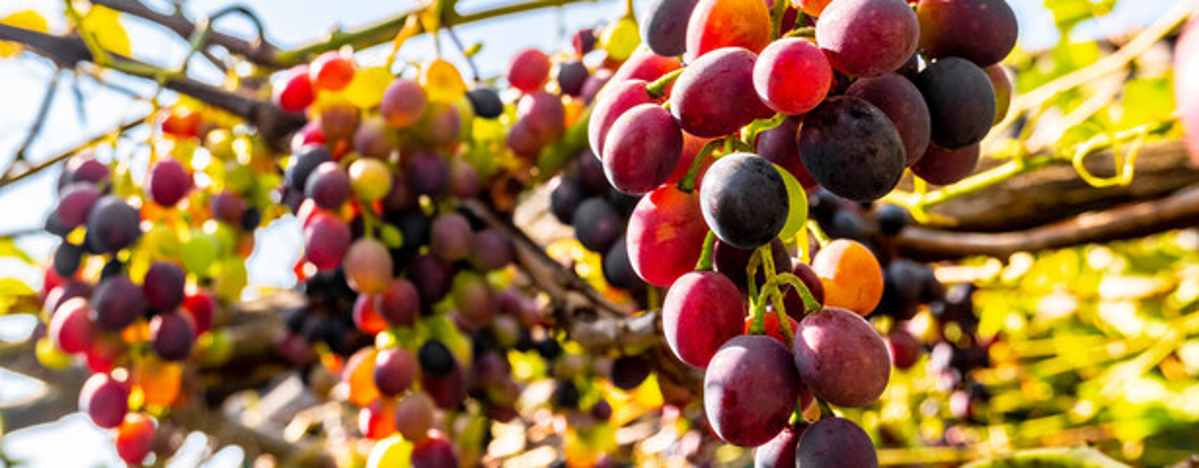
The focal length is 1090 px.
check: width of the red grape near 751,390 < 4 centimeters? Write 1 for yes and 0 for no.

1

